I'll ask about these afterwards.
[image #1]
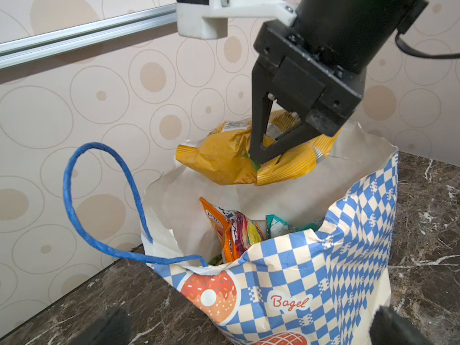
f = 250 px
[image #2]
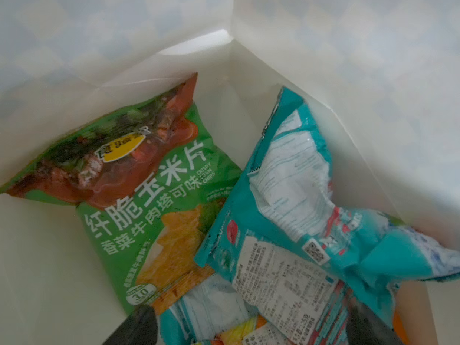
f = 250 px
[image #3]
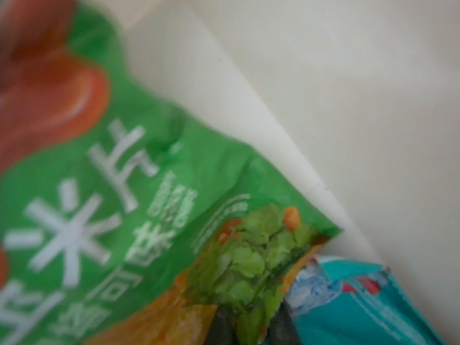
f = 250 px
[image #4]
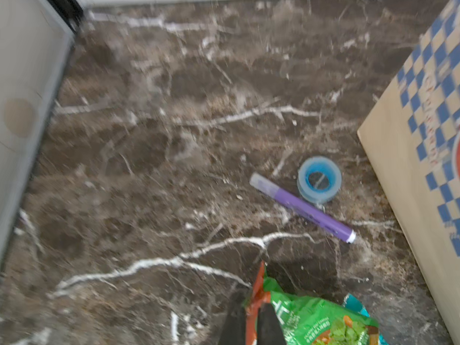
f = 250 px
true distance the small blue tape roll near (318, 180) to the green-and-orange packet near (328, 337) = 15.6 centimetres.
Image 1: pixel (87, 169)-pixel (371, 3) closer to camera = Pixel (371, 3).
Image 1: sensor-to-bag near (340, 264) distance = 21.5 centimetres.
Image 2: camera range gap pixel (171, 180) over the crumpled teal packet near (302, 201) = 3.2 centimetres.
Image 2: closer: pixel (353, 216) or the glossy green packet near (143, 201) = Pixel (353, 216).
